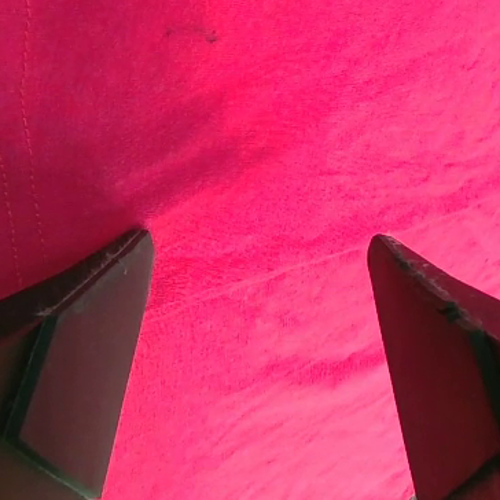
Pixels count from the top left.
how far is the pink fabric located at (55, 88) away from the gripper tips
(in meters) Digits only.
0.066
